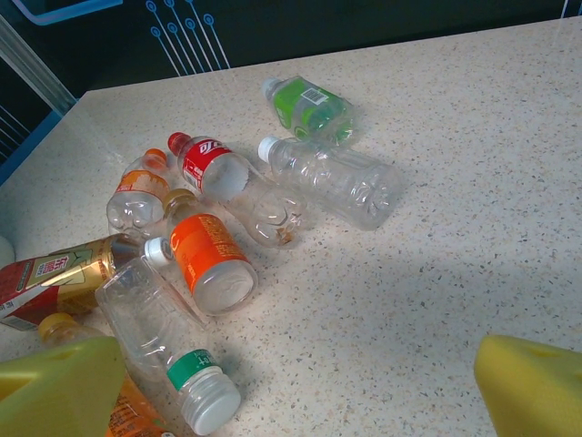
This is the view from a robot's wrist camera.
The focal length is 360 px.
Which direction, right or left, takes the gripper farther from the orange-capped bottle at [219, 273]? right
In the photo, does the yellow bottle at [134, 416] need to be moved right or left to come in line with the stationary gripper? right
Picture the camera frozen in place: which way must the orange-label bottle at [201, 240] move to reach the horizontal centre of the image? right
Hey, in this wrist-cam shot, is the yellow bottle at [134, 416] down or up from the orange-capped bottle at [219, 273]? down
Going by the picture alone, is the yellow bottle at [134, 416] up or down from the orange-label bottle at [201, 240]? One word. down
